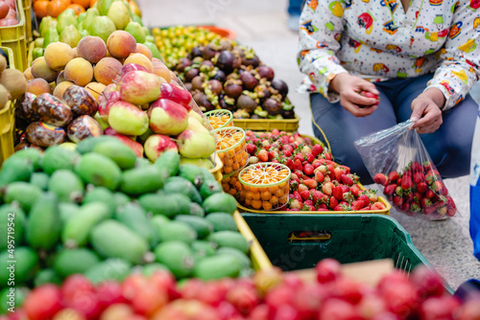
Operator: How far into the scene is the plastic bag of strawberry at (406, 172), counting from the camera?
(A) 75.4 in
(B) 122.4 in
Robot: (A) 75.4 in
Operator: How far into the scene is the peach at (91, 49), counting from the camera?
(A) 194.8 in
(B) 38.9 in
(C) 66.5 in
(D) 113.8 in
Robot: (C) 66.5 in
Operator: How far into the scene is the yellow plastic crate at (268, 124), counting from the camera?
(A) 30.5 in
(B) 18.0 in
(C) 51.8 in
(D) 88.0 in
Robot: (D) 88.0 in
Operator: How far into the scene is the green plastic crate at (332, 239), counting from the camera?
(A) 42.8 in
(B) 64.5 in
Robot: (B) 64.5 in
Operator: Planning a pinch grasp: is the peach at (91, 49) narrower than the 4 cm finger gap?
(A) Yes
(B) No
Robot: (B) No
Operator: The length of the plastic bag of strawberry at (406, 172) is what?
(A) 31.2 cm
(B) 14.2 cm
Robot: (A) 31.2 cm
